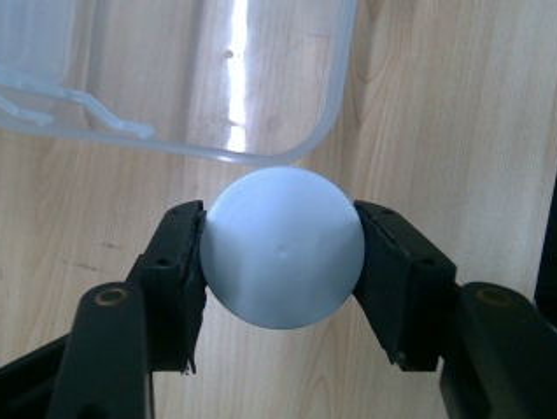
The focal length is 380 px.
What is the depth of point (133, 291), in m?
0.072
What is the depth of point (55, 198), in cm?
29.8
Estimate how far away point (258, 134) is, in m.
0.271
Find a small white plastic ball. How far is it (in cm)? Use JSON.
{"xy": [282, 248], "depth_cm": 9.0}
